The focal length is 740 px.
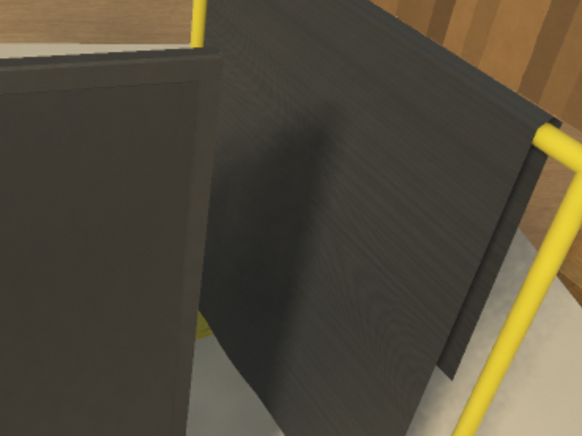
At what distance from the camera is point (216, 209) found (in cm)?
57.3

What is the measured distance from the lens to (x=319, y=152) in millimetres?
441

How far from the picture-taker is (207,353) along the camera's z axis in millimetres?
739

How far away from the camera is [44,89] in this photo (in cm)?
23.7

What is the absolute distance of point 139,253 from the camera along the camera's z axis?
29.5 centimetres

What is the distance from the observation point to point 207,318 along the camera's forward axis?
2.081ft
